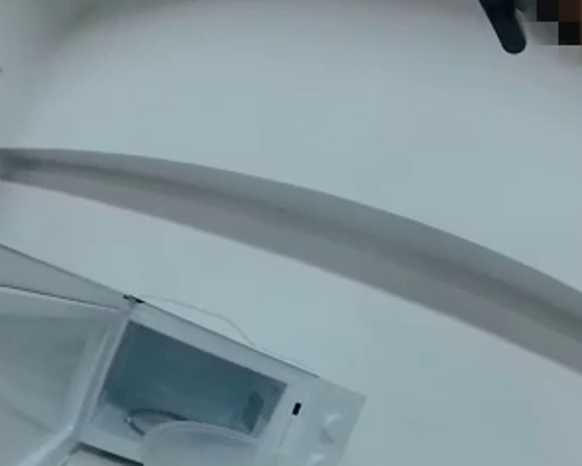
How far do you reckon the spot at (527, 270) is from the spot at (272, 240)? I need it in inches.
Approximately 30.0 in.

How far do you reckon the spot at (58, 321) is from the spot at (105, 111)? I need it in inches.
Approximately 58.3 in.

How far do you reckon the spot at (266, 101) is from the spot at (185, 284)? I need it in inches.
Approximately 27.6 in.

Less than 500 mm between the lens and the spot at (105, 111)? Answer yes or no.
No.

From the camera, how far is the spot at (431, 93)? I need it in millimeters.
Around 984 mm.

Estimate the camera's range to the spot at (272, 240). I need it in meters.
I'd estimate 0.991 m.

